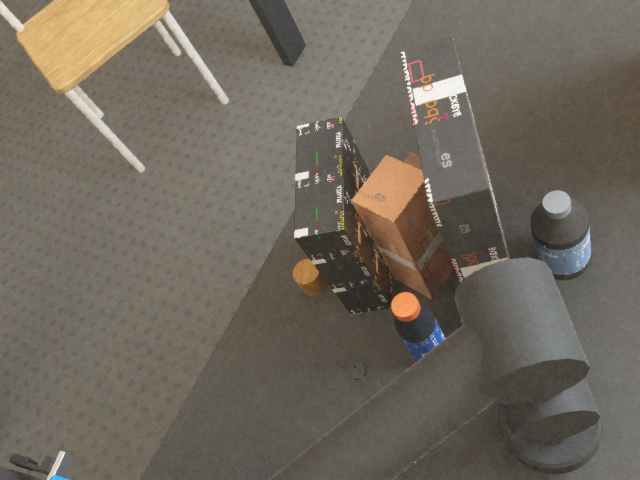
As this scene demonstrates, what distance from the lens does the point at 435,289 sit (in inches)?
37.63

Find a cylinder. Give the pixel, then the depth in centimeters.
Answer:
[309, 278], 100.0 centimeters

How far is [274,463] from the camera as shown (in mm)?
926

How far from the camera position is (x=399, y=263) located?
920 mm

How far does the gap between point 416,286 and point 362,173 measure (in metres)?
0.163

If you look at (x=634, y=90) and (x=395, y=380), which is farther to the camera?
(x=634, y=90)

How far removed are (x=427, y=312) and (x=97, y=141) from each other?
7.134 ft

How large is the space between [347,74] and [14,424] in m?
1.528

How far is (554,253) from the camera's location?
33.92 inches

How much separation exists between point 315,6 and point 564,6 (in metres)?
1.695

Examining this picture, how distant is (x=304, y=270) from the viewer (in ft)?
3.310

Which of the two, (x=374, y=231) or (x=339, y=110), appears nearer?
(x=374, y=231)

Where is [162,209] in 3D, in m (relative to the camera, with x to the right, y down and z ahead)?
(-0.525, -0.102, 2.461)

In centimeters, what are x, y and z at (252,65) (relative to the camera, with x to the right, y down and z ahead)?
(-24.3, -62.9, 266.1)

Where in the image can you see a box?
(452, 158)

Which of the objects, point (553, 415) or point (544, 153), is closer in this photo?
point (553, 415)

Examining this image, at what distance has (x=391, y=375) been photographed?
3.054ft

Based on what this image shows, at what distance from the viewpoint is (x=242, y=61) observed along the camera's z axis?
269.0cm

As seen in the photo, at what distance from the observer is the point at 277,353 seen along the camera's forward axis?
3.285ft
